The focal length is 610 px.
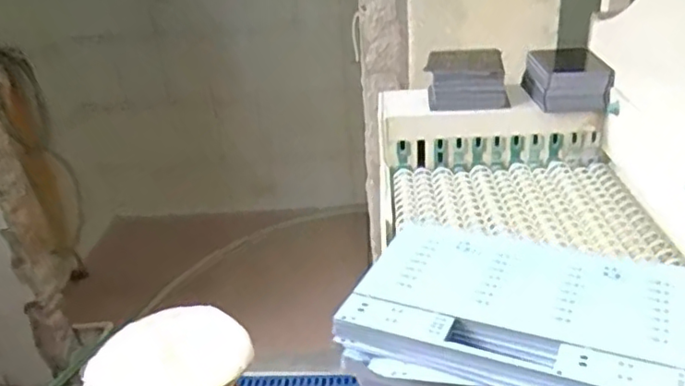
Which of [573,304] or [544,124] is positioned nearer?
[573,304]

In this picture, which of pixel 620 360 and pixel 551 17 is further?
pixel 551 17

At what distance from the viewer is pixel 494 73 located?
1.081 m

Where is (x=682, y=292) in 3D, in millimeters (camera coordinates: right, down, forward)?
(170, 50, 305)

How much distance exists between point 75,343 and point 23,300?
0.314 m

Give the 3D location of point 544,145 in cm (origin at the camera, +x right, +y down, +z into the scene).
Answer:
(37.9, -8.9, 114.5)

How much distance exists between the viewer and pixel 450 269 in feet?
1.103

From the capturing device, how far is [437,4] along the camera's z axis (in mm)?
1403

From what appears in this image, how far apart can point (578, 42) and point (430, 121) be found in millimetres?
495

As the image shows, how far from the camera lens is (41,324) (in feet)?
7.068

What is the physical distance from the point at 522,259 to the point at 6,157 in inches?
76.85

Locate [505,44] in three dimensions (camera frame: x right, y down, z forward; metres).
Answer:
(0.384, -0.349, 1.437)

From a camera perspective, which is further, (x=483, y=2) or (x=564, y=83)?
(x=483, y=2)

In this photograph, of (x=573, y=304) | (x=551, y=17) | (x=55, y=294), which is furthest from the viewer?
(x=55, y=294)

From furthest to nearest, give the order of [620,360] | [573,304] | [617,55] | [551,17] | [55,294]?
1. [55,294]
2. [551,17]
3. [617,55]
4. [573,304]
5. [620,360]

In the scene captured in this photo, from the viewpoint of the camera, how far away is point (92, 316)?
8.791 ft

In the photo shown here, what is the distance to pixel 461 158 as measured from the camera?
1163 mm

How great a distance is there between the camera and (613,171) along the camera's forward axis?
1.111 meters

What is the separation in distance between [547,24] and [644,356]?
1274 mm

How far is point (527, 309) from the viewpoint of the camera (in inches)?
11.85

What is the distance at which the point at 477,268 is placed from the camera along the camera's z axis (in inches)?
13.09

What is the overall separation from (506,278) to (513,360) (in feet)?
0.206

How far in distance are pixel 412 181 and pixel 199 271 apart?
1958 millimetres
